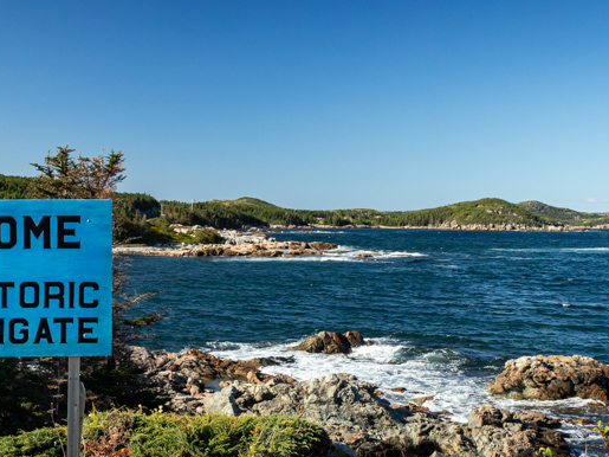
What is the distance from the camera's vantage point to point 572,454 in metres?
16.3

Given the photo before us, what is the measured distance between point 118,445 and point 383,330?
1071 inches

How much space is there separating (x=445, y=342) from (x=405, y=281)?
28.7 meters

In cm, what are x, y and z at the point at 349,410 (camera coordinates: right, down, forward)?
(131, 539, 1716)

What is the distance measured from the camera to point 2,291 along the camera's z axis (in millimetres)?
6673

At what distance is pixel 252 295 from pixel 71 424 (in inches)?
1637

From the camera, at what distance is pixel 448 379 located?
78.9 ft

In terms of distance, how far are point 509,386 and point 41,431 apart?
18517mm

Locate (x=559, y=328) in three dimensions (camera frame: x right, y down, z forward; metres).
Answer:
(15.09, 5.99, 35.41)

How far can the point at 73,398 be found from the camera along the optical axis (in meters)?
6.69

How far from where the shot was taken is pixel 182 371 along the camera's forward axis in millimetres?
23839

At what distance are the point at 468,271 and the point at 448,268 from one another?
4.35 meters

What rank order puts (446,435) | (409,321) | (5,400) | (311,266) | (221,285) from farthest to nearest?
(311,266)
(221,285)
(409,321)
(446,435)
(5,400)

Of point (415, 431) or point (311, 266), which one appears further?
point (311, 266)

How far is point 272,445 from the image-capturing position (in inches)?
312

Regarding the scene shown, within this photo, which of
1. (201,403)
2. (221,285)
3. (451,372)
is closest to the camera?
(201,403)

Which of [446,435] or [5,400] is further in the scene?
[446,435]

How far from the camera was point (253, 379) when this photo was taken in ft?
74.5

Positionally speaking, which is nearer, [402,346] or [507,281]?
[402,346]

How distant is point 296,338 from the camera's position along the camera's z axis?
106ft

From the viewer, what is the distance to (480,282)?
59693 mm

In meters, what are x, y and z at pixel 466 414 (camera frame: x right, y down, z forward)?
(5.29, 6.13, 19.24)

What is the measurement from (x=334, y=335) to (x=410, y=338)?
5.14 m
